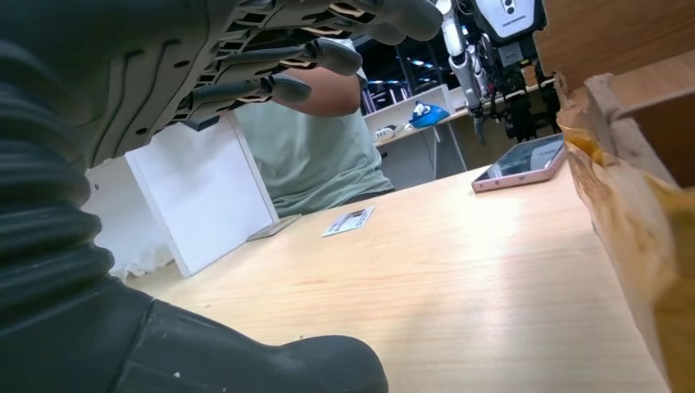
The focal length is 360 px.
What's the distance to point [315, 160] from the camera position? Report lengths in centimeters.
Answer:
91.0 centimeters
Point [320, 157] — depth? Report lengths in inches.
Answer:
35.9 inches
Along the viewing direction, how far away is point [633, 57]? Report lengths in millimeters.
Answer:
163 millimeters
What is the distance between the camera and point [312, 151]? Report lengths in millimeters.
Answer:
906 millimeters
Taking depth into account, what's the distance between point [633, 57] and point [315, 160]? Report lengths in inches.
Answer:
30.7 inches
